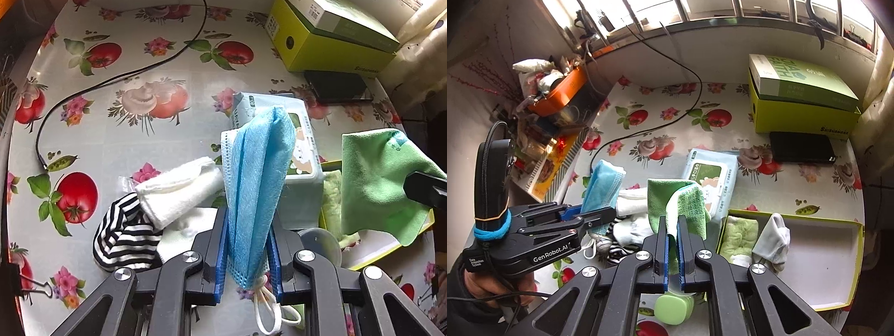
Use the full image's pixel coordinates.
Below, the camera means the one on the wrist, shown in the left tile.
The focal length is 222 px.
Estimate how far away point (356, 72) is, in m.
0.44
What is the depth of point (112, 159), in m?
0.25
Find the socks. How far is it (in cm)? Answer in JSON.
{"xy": [173, 193], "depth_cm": 21.5}
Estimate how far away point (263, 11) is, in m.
0.44
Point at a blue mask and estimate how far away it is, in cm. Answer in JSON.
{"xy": [256, 182], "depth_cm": 9.1}
